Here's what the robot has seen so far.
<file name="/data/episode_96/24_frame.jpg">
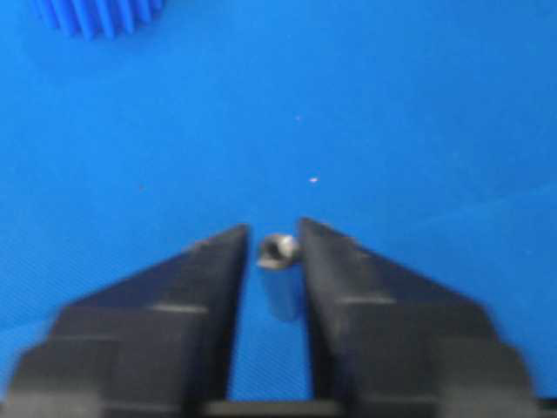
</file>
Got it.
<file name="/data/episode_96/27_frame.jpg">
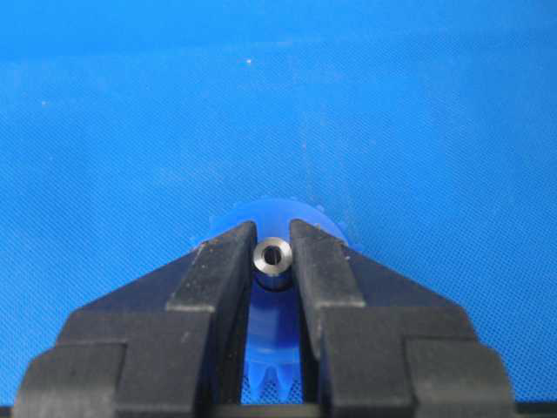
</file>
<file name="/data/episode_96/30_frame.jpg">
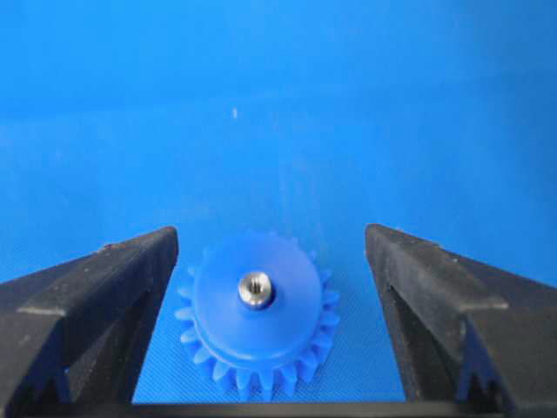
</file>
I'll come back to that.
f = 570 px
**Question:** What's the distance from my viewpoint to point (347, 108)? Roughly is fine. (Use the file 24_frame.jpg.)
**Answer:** approximately 247 millimeters

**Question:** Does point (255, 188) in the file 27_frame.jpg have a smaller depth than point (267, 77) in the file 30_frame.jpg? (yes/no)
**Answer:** yes

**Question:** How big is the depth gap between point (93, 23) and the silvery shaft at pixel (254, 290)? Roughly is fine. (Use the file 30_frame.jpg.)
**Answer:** approximately 122 millimeters

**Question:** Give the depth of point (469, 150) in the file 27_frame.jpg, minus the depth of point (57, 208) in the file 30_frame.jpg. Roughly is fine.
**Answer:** -42 millimeters

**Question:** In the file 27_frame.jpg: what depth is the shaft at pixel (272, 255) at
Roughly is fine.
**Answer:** approximately 155 millimeters

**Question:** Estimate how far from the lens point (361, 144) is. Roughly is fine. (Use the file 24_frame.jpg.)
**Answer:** approximately 238 millimeters

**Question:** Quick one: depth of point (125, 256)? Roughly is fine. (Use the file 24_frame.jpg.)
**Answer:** approximately 209 millimeters

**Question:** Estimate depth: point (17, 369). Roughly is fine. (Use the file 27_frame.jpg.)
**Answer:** approximately 195 millimeters

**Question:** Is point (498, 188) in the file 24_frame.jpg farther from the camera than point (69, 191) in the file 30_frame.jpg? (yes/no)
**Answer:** no

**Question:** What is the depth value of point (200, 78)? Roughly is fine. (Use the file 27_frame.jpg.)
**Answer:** approximately 245 millimeters

